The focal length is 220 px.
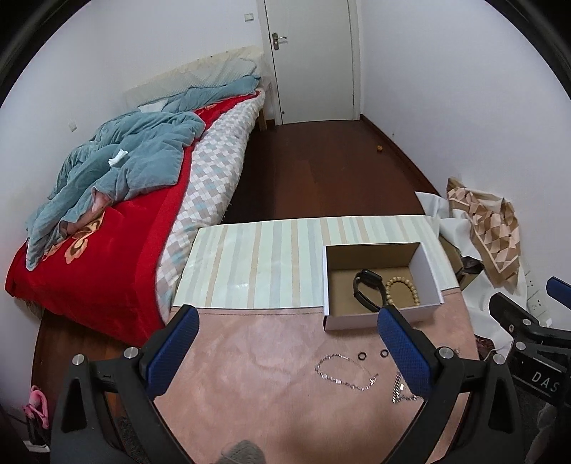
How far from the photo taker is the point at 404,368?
0.072 m

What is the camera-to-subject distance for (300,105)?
196.6cm

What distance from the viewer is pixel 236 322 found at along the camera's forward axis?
34.9 cm

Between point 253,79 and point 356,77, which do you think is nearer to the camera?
point 253,79

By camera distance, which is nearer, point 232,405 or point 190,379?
point 232,405

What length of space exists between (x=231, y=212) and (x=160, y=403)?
108.1 cm

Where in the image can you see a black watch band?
(364,289)

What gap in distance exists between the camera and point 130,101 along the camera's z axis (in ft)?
5.001

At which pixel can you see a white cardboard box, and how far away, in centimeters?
[428,271], 29.8 centimeters

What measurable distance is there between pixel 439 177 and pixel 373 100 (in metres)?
1.157

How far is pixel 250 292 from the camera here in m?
0.385

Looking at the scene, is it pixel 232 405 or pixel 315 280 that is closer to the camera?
pixel 232 405

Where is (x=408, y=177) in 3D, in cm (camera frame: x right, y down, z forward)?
(84.0, -44.9, 130.3)

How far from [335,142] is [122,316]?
1854 mm

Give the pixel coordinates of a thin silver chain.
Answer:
[344, 371]

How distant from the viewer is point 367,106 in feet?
5.975

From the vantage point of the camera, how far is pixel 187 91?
1.562m

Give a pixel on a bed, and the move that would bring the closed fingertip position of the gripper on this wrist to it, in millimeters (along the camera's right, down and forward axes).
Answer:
(107, 200), offset (-622, -180, 429)

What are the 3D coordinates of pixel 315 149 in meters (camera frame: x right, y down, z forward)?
(0.231, -0.752, 1.650)

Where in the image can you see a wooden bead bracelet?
[402, 291]

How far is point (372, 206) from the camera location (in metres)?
1.146

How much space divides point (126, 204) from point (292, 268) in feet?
1.863
